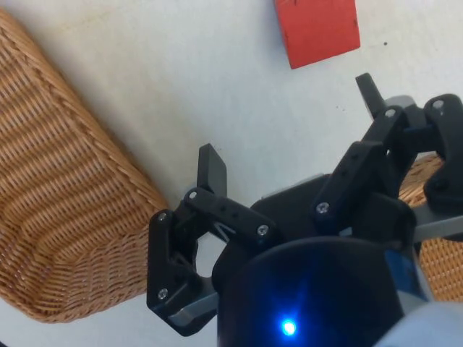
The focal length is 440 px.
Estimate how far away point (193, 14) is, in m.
0.339
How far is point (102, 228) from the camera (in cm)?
45.0
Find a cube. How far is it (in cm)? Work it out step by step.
Pixel: (317, 28)
Edges: (282, 35), (357, 17)
Apparent span = √((357 - 282)² + (35 - 17)²) = 77 px
Physical span ≈ 5.0 cm
Depth = focal length × physical span / apparent span = 440 × 5.0 / 77 = 28.6 cm
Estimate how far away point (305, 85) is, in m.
0.376
